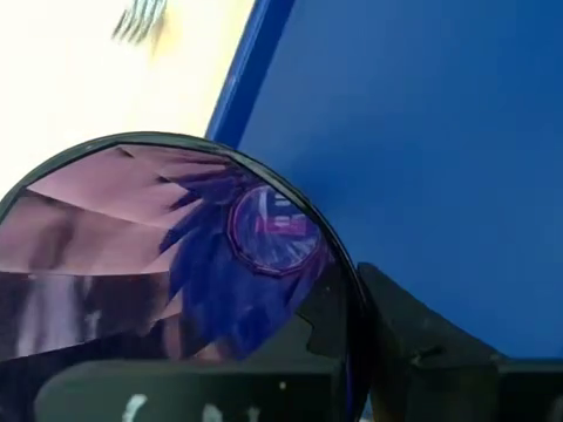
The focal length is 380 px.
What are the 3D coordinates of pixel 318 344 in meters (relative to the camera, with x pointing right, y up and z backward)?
(0.006, -0.021, -0.060)

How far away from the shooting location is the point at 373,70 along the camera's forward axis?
28.7 cm

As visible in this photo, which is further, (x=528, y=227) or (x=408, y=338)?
(x=528, y=227)

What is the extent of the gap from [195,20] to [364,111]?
0.147 meters

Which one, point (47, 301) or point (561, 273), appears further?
point (561, 273)

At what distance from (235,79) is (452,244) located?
218 millimetres

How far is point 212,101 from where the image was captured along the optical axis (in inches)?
12.07

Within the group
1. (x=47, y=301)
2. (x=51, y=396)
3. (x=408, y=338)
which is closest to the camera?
(x=51, y=396)

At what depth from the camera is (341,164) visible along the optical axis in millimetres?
304

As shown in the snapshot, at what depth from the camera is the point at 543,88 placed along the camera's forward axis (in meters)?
0.276

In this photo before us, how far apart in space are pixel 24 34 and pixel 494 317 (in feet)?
1.474

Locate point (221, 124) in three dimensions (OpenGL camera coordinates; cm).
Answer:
(-4.5, 6.6, -29.5)

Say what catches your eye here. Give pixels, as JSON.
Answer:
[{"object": "dark purple cup", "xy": [157, 281]}]

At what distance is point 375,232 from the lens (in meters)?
0.312

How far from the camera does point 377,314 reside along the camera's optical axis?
0.072 metres

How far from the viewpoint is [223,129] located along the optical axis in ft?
0.984

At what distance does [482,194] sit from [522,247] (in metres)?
0.059

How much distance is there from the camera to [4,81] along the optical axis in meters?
0.321
